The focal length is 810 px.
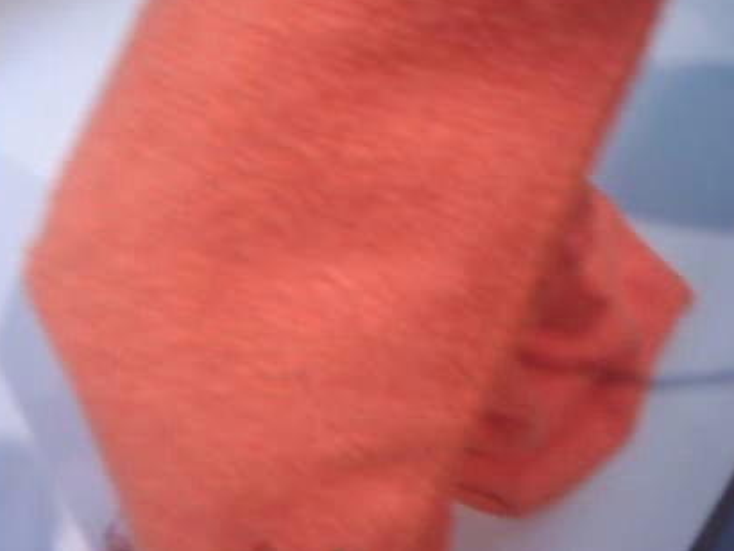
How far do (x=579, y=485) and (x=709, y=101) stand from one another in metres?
0.176

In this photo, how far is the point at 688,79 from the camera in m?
0.340

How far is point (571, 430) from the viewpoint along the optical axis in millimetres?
247

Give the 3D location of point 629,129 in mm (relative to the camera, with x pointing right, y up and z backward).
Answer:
(98, 55, -315)

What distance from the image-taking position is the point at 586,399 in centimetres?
25.2

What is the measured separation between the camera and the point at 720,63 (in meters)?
0.351

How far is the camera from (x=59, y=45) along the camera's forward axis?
239 mm

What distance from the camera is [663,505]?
262 mm

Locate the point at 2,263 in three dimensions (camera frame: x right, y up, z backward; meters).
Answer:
(-0.097, 0.003, -0.211)

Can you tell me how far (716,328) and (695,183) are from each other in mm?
58

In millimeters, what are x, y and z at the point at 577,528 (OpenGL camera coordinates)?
(62, -75, -248)

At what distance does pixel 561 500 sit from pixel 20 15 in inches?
8.59

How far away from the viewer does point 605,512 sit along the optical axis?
0.254 meters

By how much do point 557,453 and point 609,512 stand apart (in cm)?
2.9

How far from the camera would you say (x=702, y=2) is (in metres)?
0.363

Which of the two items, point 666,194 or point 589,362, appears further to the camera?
point 666,194

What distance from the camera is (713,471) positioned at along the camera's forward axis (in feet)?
0.899

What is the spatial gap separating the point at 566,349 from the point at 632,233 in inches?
2.66

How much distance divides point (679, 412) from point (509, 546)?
0.080m
